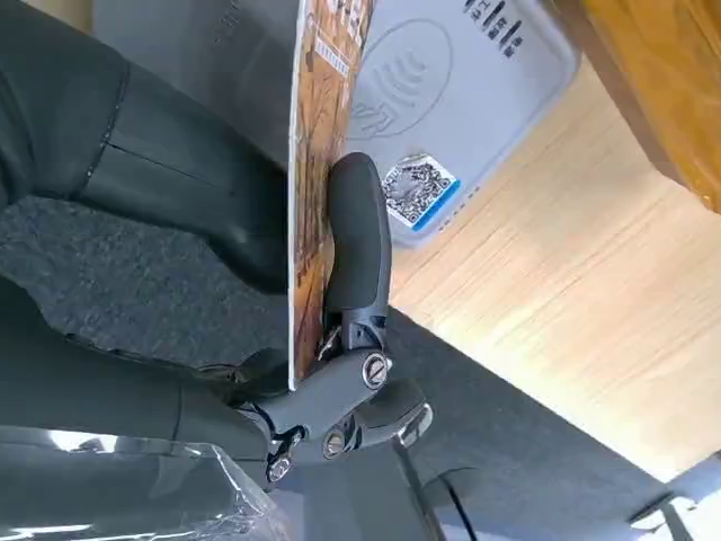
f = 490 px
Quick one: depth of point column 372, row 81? around 13.8 cm
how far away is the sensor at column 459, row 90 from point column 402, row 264 around 9.2 cm
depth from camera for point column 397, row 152 around 15.2 cm
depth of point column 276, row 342 around 129.6 cm
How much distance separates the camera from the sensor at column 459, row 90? around 14.8 cm
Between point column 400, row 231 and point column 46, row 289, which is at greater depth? point column 46, row 289
